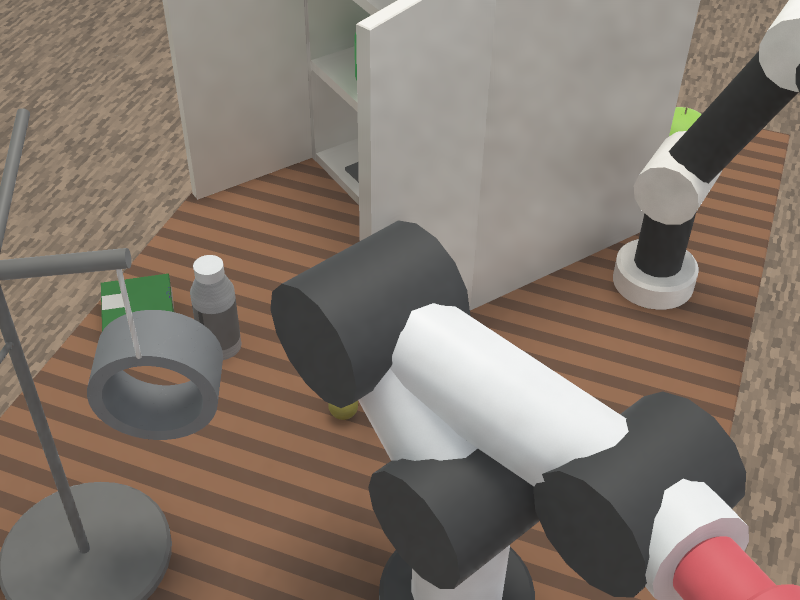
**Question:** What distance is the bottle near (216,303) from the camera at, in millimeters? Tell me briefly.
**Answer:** Roughly 1072 millimetres from the viewpoint.

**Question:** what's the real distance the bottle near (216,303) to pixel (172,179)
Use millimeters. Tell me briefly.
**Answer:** 1676 millimetres

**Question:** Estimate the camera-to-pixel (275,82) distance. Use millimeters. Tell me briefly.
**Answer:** About 1278 millimetres from the camera.

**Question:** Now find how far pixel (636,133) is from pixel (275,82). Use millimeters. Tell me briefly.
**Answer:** Somewhere around 435 millimetres.

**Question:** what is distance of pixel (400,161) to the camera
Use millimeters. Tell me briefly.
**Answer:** 913 millimetres.

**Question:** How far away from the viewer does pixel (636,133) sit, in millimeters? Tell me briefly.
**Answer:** Estimated at 1161 millimetres.

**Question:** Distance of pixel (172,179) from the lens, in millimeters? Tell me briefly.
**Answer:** Roughly 2672 millimetres.

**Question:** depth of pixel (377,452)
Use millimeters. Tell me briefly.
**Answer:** 1042 millimetres from the camera.

